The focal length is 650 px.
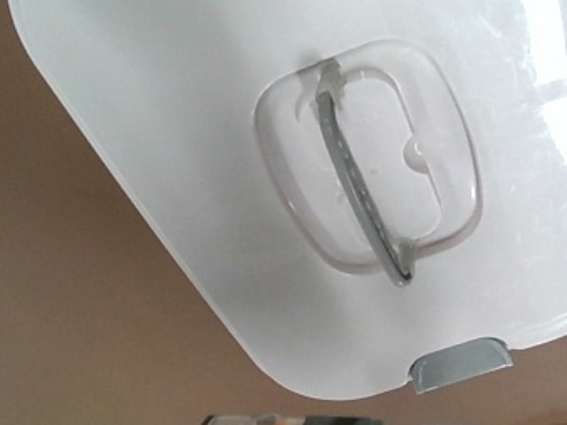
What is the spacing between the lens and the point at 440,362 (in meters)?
0.39

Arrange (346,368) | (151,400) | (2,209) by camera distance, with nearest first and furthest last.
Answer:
(346,368), (2,209), (151,400)

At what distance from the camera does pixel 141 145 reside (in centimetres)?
31.9

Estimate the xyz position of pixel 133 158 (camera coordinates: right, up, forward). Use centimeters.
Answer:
(-7.0, 2.5, 32.4)

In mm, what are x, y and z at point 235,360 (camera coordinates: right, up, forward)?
(-44, -139, 618)

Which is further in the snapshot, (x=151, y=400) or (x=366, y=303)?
(x=151, y=400)

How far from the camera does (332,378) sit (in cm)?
40.9

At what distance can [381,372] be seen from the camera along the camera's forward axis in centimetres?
40.4

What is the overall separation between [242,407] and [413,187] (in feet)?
1.33

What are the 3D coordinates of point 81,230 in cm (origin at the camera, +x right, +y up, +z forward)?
(-15.6, -1.5, 53.6)

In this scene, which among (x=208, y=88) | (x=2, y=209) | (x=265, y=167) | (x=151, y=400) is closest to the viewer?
(x=208, y=88)

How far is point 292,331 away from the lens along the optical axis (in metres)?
0.39

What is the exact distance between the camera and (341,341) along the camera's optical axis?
390mm

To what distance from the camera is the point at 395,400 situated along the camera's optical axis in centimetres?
65.3

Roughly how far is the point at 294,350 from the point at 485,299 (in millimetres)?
119

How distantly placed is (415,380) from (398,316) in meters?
0.05

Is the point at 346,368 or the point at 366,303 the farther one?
the point at 346,368

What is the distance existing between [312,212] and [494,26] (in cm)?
12.9

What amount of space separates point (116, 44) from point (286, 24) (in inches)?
2.83

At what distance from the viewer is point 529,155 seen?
31.4 centimetres

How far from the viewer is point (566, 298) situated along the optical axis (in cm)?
36.4

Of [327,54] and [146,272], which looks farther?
[146,272]

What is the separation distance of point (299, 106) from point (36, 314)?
1.263 feet
